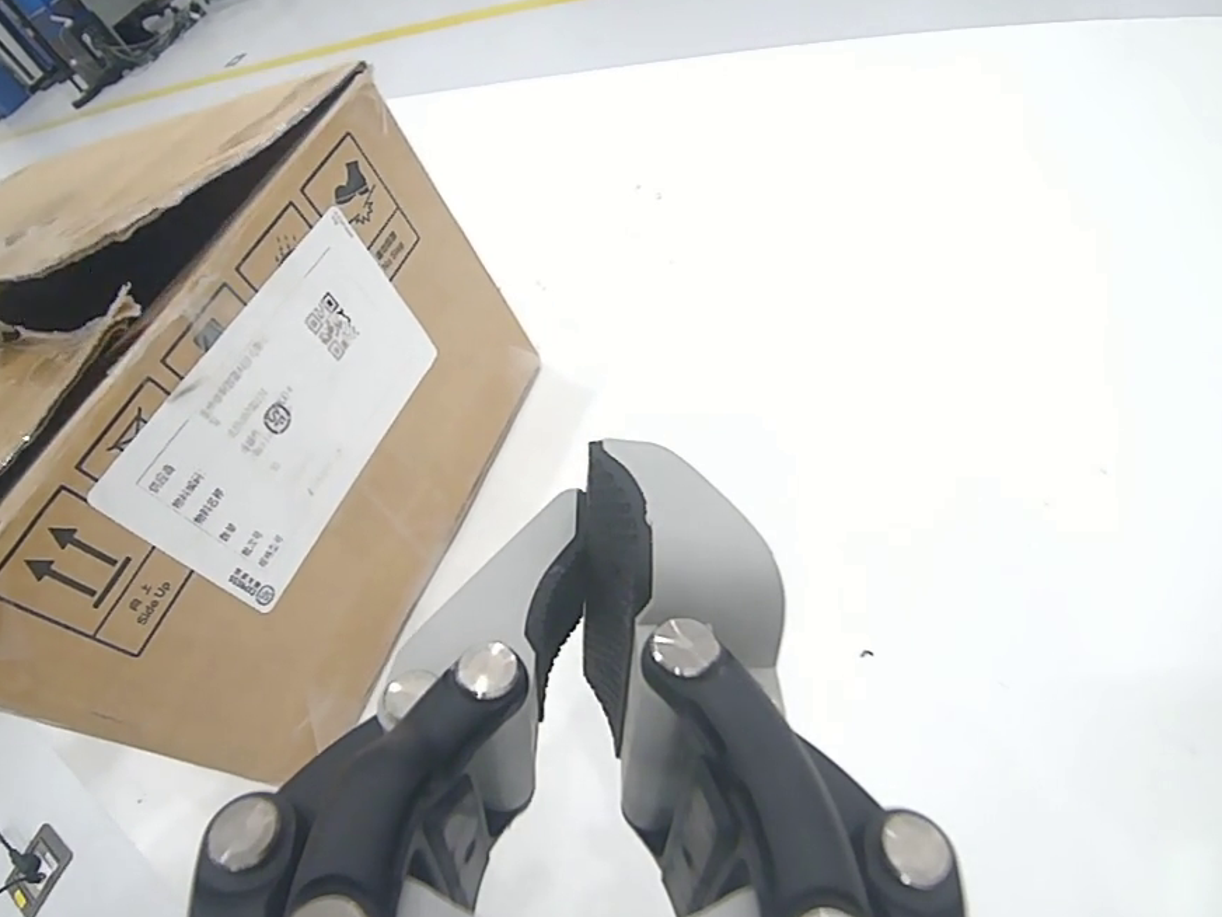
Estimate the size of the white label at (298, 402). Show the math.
Actual size: about 12.5 cm
Edges: (173, 557), (393, 287)
Size in the image = sqrt((393 - 173)^2 + (557 - 287)^2) = 348 px
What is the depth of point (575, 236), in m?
0.419
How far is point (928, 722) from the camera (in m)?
0.208
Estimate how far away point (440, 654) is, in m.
0.091
